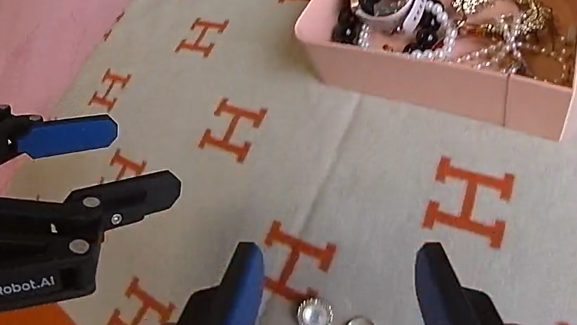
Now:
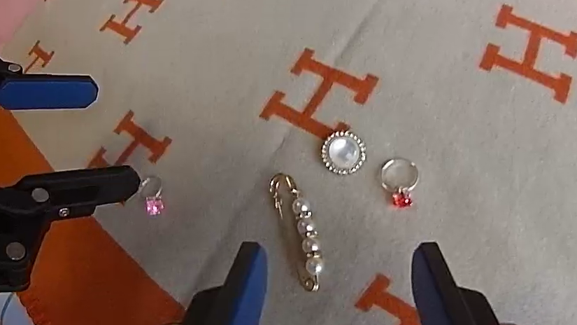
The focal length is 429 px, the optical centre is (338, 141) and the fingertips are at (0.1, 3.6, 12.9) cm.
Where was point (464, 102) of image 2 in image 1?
[410, 262]
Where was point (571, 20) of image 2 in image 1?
[506, 161]
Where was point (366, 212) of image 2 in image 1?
out of view
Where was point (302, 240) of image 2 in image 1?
out of view
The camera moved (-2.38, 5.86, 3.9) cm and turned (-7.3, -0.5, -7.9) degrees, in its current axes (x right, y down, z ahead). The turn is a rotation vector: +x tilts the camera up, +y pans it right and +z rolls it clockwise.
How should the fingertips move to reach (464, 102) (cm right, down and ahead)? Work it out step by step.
Same point in image 1: (410, 262)
Lens distortion: small
Corrected for the turn = (410, 262) rotated by (7.3, 0.5, 7.9) degrees = (399, 214)
Parallax in y = 214 - 102 = 112 px
Pixels from centre = 214 - 141 = 73 px
Depth = (focal length * move down - pixels from centre * move ahead) / parallax = (429 * 5.86 - 73 * 3.9) / 112 = (2513.94 - 284.7) / 112 = 2229.24 / 112 = 19.9 cm
Right of the camera ≈ 6.0 cm
Down from the camera ≈ -1.9 cm
Offset = (right, down, depth) - fingertips = (6.0, -1.9, 19.9) - (0.1, 3.6, 12.9) = (5.9, -5.5, 7.0) cm
Between the fingers? no
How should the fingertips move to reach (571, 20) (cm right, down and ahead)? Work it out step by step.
Same point in image 1: (506, 161)
Lens distortion: too large to triangulate
Depth ≈ 19.4 cm
Right of the camera ≈ 12.2 cm
Down from the camera ≈ -6.3 cm
Offset = (right, down, depth) - fingertips = (12.2, -6.3, 19.4) - (0.1, 3.6, 12.9) = (12.1, -9.9, 6.5) cm
Between the fingers? no
